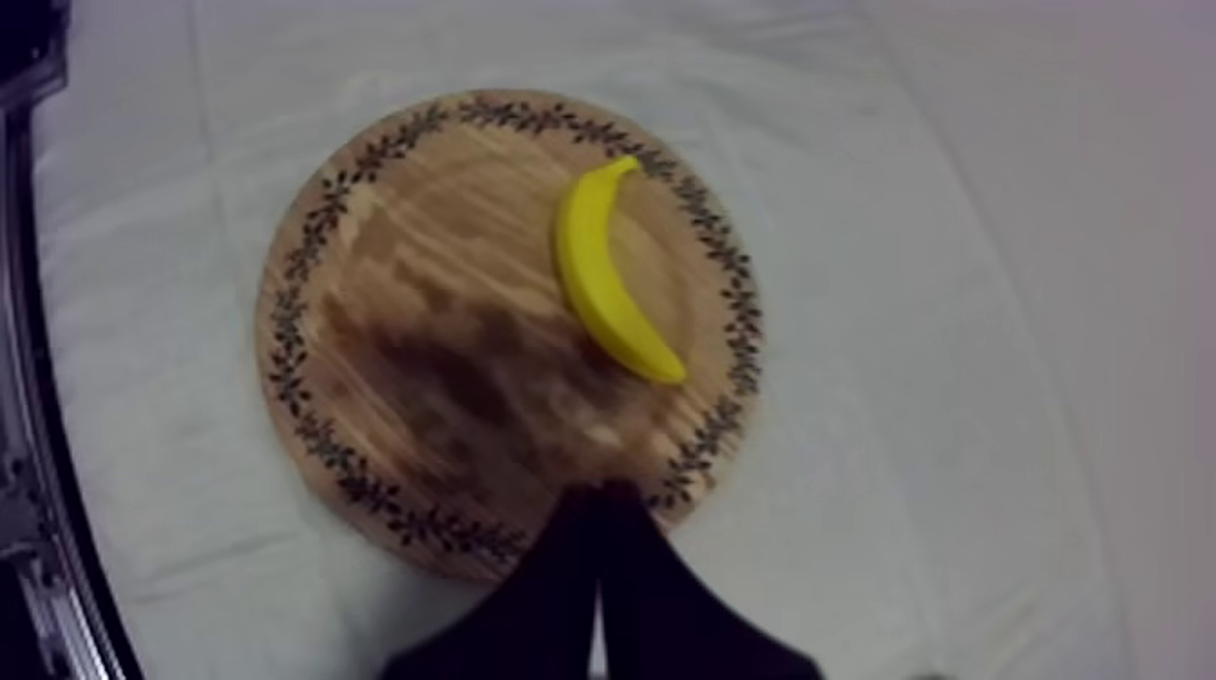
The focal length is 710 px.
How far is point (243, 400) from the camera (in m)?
0.36
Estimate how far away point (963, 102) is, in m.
0.54
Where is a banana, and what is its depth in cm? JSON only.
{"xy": [617, 324], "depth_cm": 38.9}
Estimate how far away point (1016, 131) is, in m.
0.56
